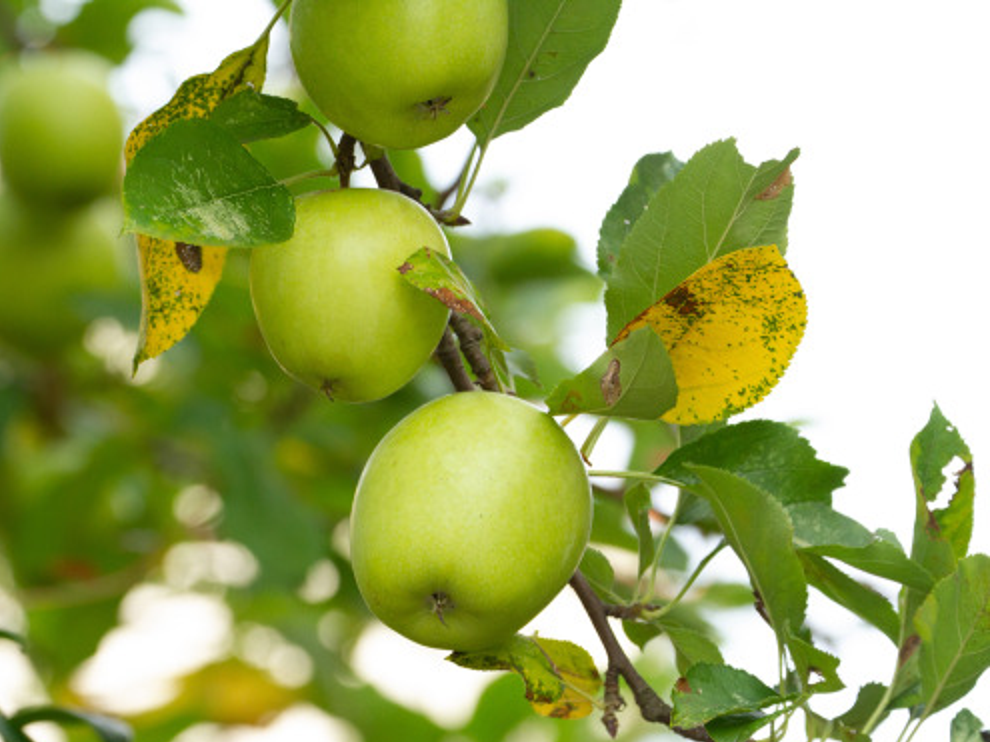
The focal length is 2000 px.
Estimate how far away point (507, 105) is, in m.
0.61
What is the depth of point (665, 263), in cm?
57.5
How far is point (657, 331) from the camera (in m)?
0.56
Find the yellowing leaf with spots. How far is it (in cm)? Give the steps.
Location: (173, 259)
Edges: (157, 355), (233, 55)
Size in pixels = sqrt((233 - 157)^2 + (355 - 55)^2) = 309 px
True size: about 9.1 cm
Depth = focal length * true size / size in pixels = 2000 * 9.1 / 309 = 58.9 cm
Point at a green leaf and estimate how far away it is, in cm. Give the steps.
Location: (699, 227)
Edges: (605, 301), (797, 151)
Size in pixels = sqrt((797 - 605)^2 + (301 - 151)^2) = 244 px
True size: about 6.9 cm
Depth = focal length * true size / size in pixels = 2000 * 6.9 / 244 = 56.6 cm
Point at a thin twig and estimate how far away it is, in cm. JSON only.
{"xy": [697, 733], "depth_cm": 55.8}
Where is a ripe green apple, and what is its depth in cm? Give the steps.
Location: (469, 521)
Edges: (403, 635), (533, 407)
Size in pixels = sqrt((533 - 403)^2 + (635 - 407)^2) = 262 px
True size: about 7.2 cm
Depth = focal length * true size / size in pixels = 2000 * 7.2 / 262 = 55.0 cm
